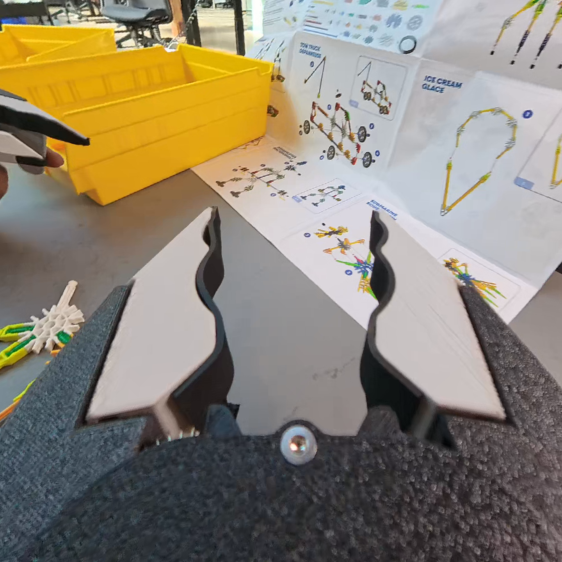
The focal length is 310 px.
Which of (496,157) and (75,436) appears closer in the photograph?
(75,436)

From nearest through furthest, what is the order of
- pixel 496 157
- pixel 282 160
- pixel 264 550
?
1. pixel 264 550
2. pixel 496 157
3. pixel 282 160

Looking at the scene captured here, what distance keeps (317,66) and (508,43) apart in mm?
212

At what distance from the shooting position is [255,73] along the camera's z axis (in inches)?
15.34

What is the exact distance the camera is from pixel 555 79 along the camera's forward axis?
21.4 cm

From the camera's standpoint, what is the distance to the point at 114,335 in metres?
0.080

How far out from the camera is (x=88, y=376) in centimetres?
7.2

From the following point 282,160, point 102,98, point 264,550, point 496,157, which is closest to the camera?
point 264,550

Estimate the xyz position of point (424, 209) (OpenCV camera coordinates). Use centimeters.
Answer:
(15.2, -7.6, 31.6)

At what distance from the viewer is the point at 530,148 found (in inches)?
9.35

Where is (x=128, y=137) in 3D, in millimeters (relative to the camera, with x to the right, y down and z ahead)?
(-156, -149, 317)

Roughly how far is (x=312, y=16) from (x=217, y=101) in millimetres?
156

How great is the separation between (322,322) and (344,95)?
28.0 cm

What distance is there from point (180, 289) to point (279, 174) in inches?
13.20

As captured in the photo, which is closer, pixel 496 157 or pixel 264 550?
pixel 264 550

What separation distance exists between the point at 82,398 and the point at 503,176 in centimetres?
32.2

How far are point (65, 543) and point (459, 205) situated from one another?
33.2 cm

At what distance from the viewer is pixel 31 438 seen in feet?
0.206

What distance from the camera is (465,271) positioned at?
275 mm

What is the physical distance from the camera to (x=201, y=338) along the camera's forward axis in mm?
78

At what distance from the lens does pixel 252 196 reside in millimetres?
361

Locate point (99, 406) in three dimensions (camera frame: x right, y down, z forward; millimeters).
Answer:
(-35, 24, 67)
